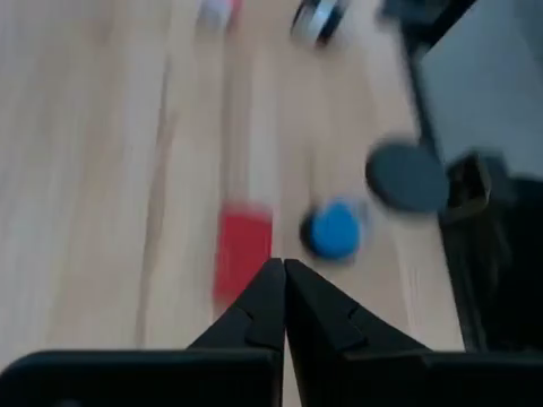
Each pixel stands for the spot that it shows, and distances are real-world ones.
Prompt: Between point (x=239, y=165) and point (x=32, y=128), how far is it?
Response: Around 5.7 inches.

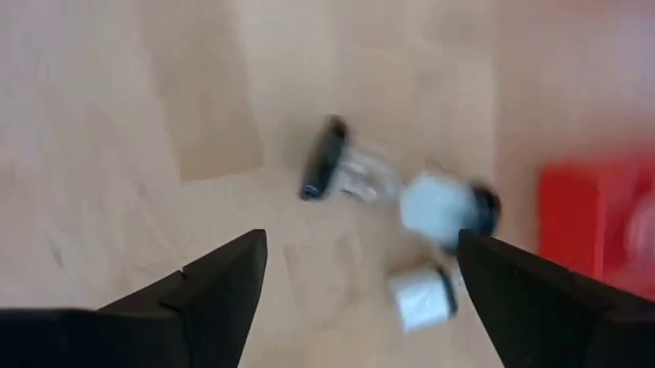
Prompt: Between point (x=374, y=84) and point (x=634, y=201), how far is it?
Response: Around 7.8 inches.

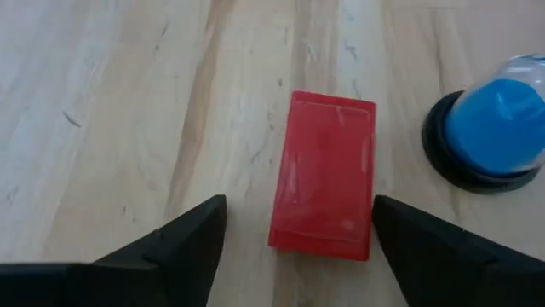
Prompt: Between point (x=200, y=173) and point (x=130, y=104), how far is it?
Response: Around 1.9 inches.

